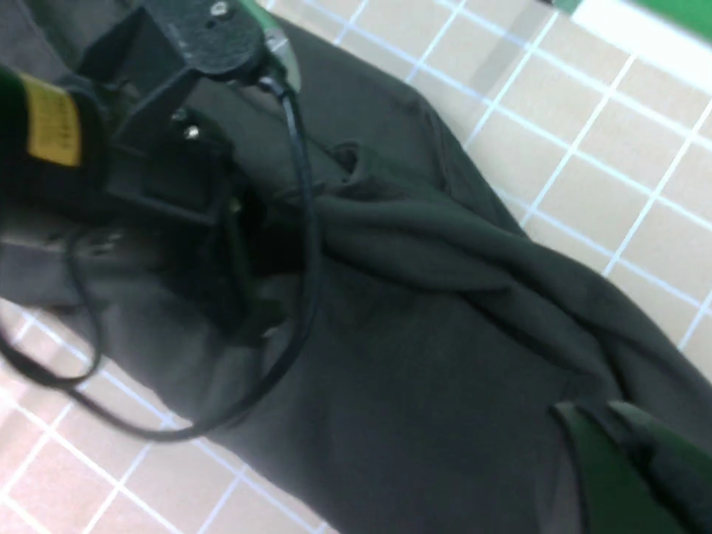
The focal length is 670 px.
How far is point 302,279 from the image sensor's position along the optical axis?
0.34 metres

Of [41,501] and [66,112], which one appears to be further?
[41,501]

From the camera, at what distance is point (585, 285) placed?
1.049 ft

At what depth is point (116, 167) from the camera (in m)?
0.24

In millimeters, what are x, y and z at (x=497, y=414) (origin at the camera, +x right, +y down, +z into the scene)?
(67, 70, 321)

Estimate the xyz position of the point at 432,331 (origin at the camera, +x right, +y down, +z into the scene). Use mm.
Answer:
(38, 32, 333)

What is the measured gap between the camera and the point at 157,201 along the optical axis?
9.95 inches

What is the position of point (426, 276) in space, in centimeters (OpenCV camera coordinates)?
(3.4, 0.5, 32.8)

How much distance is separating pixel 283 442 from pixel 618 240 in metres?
0.20

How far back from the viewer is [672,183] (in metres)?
0.35

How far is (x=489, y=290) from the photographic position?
331 millimetres

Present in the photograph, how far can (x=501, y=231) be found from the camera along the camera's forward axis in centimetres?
32.5

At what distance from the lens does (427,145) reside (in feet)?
1.19

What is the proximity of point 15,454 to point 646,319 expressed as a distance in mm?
321

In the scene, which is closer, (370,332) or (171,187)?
(171,187)

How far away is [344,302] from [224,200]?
0.09 meters

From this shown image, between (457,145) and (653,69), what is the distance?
0.379 ft

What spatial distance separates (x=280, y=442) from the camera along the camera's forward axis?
1.062 ft

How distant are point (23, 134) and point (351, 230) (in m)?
0.16

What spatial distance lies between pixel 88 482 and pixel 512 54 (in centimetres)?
32.1

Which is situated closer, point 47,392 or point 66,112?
point 66,112
